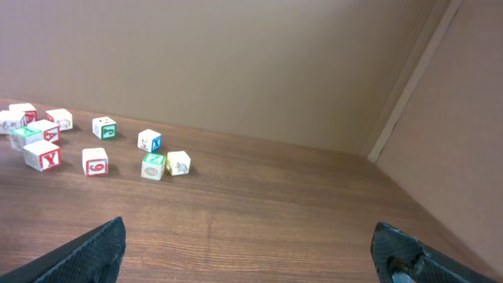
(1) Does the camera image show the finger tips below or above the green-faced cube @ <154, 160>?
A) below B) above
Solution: A
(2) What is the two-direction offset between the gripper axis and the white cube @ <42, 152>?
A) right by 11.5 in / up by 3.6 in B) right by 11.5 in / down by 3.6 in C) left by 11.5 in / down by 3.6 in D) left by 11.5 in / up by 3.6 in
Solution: C
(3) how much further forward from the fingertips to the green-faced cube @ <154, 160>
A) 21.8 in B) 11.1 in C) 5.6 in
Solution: B
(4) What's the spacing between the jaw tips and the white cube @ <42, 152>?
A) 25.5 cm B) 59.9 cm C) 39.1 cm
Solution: C
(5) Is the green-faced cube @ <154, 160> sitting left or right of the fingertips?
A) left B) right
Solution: A
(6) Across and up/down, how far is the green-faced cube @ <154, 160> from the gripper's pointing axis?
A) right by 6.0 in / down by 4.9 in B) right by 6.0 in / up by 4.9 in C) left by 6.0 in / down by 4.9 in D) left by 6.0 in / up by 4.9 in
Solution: C
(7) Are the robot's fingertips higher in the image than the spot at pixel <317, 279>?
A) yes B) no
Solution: A
